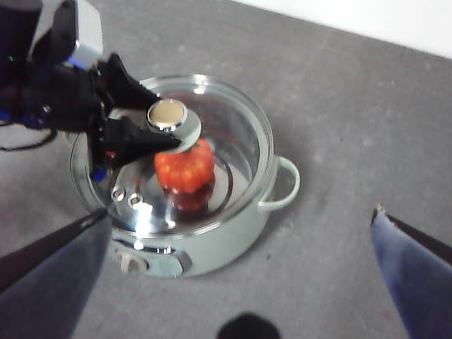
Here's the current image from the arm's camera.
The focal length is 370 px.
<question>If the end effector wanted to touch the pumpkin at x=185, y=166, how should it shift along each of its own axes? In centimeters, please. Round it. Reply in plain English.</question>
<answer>In the end effector's own frame, reaching the pumpkin at x=185, y=166 takes a move of 7cm to the left, 12cm down and 31cm forward.</answer>
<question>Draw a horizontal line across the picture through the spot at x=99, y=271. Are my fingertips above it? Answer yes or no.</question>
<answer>Yes.</answer>
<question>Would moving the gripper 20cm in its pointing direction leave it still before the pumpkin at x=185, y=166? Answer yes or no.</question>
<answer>yes</answer>
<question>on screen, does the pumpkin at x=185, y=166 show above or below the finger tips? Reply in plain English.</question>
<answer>In the camera image, the pumpkin at x=185, y=166 is above the finger tips.</answer>
